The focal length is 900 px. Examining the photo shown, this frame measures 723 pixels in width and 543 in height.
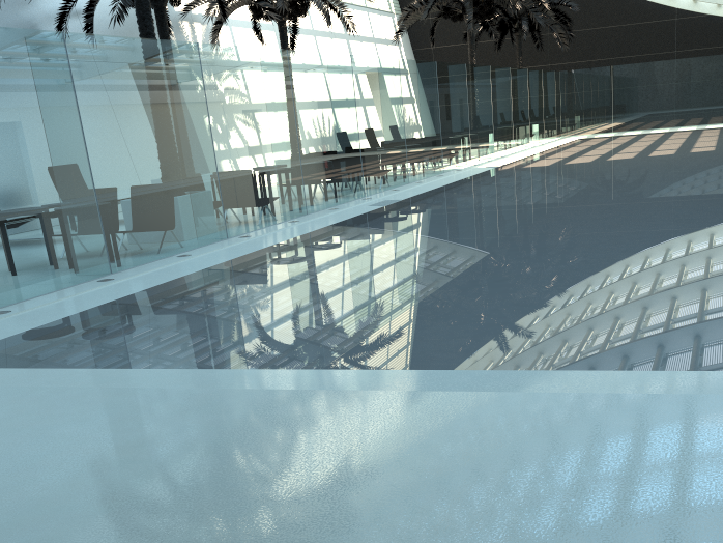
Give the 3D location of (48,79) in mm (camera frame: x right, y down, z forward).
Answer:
(-3347, -1988, 10514)

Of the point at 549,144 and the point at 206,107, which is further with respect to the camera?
the point at 549,144

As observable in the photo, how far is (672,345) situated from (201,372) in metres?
3.12

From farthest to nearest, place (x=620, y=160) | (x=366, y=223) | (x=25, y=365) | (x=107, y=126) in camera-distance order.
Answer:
(x=620, y=160) > (x=366, y=223) > (x=107, y=126) > (x=25, y=365)

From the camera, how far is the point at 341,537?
3299 mm

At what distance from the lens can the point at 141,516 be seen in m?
3.70

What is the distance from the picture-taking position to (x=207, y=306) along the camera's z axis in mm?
8726

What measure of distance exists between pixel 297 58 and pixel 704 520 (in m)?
14.2

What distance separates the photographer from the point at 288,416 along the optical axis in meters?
4.89

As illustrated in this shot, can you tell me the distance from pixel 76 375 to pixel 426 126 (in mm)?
17370

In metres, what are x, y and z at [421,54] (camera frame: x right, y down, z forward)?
(2.77, -9.62, 43.94)

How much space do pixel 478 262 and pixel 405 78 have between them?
12582 millimetres

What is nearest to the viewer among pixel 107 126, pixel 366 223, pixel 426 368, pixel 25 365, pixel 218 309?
pixel 426 368

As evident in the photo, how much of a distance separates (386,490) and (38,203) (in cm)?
754

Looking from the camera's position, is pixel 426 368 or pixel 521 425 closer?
pixel 521 425

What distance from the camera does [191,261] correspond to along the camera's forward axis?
38.9ft

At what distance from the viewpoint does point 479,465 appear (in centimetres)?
388

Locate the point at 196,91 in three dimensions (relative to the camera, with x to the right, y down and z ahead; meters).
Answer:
(-2.25, -2.38, 13.29)

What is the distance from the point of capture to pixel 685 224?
435 inches

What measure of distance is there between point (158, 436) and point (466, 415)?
163 cm

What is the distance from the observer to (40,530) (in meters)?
3.67

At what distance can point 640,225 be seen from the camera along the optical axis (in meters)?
11.3

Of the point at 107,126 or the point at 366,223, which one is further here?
the point at 366,223
